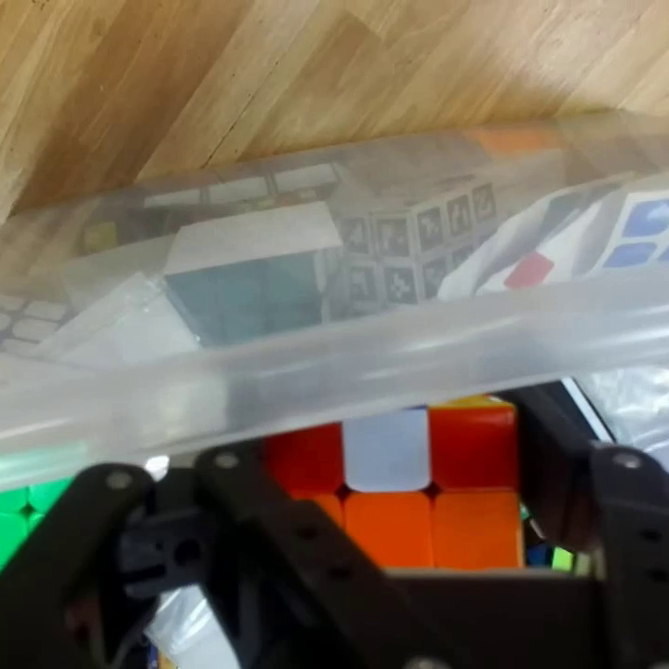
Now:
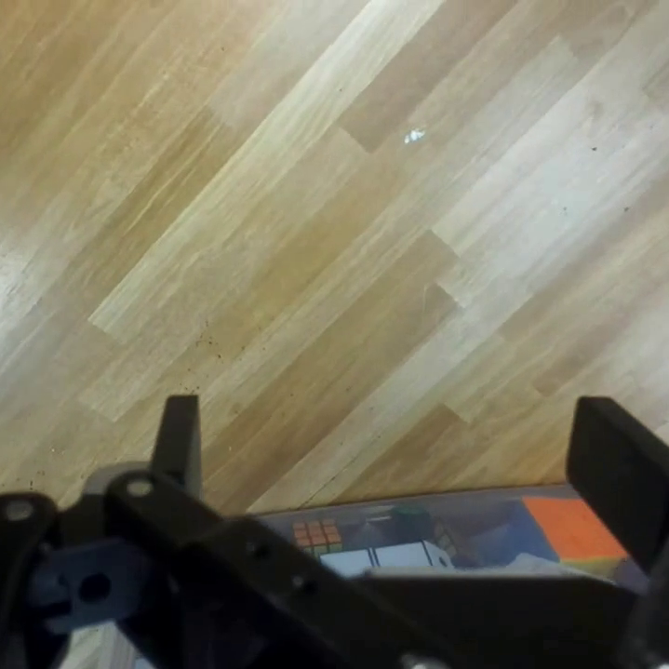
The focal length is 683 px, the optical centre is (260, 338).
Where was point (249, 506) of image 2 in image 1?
[139, 173]
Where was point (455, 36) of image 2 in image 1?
out of view
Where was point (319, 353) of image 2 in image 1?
out of view
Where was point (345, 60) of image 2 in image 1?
out of view
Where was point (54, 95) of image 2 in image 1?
out of view
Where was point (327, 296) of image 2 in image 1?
out of view
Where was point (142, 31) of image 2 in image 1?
out of view
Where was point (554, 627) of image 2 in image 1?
on the gripper
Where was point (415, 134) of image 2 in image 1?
out of view
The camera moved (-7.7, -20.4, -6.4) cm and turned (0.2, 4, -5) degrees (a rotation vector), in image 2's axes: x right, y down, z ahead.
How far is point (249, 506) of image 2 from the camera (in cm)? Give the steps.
Match in image 1: (139, 173)
Lens distortion: small
With the camera's turn undone = (139, 173) rotated by (-0.2, -4, 5) degrees = (104, 161)
Parallax in y = 161 − 506 = -345 px
Pixels from centre = 161 − 338 = -177 px
Depth = (focal length × move down − pixels from centre × move ahead) ÷ parallax = (683 × (-20.4) − (-177) × (-6.4)) ÷ (-345) = (-13933.2 − 1132.8) ÷ (-345) = -15066 ÷ (-345) = 43.7 cm
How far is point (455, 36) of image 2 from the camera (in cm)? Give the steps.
Match in image 1: out of view, so can't triangulate
Estimated depth ≈ 33.3 cm
